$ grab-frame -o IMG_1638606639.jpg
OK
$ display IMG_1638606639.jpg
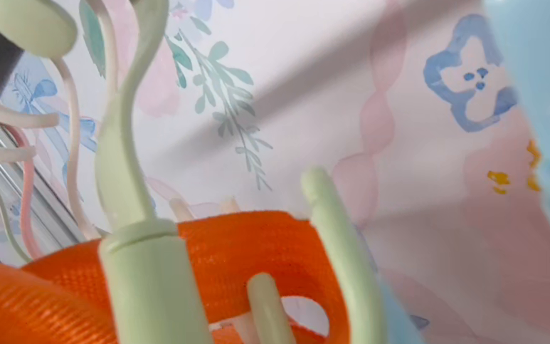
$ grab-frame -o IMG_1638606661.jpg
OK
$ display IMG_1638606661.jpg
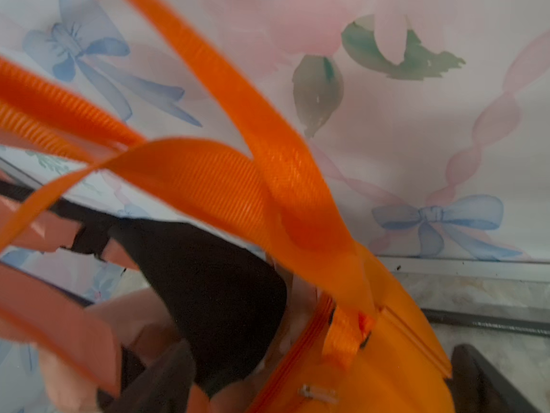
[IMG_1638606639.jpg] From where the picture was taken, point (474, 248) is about 31.8 cm away.
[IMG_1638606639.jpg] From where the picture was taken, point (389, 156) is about 32.6 cm away.
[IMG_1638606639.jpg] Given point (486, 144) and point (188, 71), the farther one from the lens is point (188, 71).
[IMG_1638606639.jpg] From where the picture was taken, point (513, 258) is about 30.1 cm away.
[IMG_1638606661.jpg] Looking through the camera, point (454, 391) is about 9.0 cm away.
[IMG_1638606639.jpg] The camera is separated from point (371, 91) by 31.1 cm.
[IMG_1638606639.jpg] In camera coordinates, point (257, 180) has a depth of 42.8 cm.
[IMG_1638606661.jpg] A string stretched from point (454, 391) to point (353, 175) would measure 26.8 cm.
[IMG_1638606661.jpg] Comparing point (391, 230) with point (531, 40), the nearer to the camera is point (531, 40).
